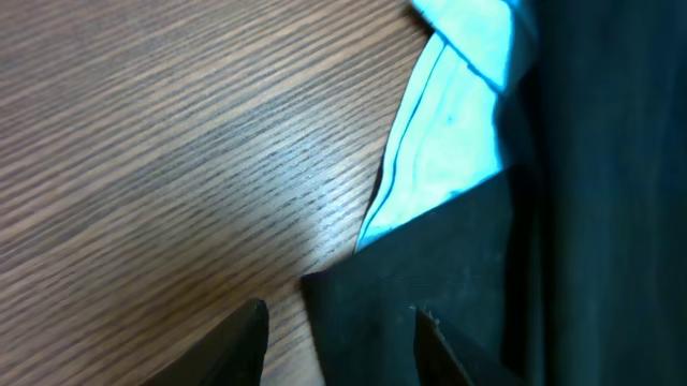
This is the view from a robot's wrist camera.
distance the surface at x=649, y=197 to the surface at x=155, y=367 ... 0.23 m
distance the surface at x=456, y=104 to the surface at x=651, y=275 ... 0.12 m
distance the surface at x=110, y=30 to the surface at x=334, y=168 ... 0.11 m
